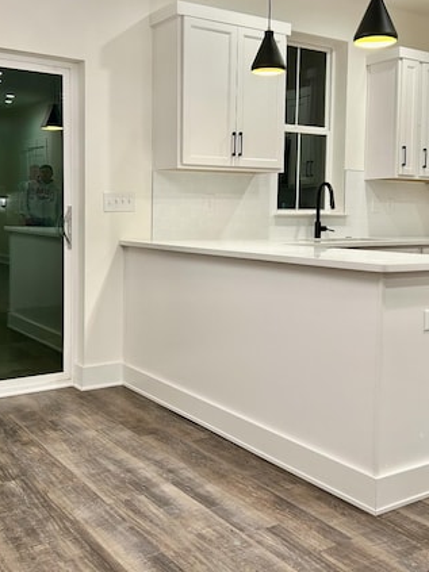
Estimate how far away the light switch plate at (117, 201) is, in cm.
416.0
